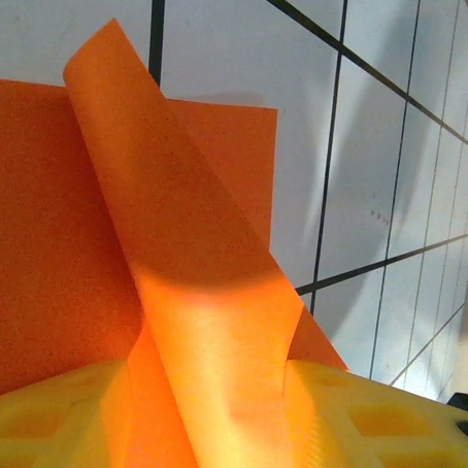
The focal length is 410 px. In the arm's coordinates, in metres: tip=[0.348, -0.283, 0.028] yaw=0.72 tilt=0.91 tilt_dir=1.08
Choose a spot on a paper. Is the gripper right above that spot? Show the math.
Paper: pixel (5, 237)
Spot straight below the gripper: (205, 378)
Offset right in the image ~ -0.034 m
Offset up in the image ~ 0.035 m
Image right, in the arm's axes = (cos(yaw), sin(yaw)) = (cos(0.72), sin(0.72)) = (0.752, 0.659)
Image up, in the arm's axes = (-sin(yaw), cos(yaw)) = (-0.659, 0.752)
Move = offset right * image right + offset up * image up = -0.034 * (0.752, 0.659) + 0.035 * (-0.659, 0.752) = (-0.049, 0.004) m
Goal = tip + move = (0.348, -0.283) + (-0.049, 0.004) = (0.299, -0.279) m
Distance to move = sqrt((-0.049)**2 + 0.004**2) = 0.049 m
Lined up (within 0.02 m)? 0.049 >= 0.02, so no
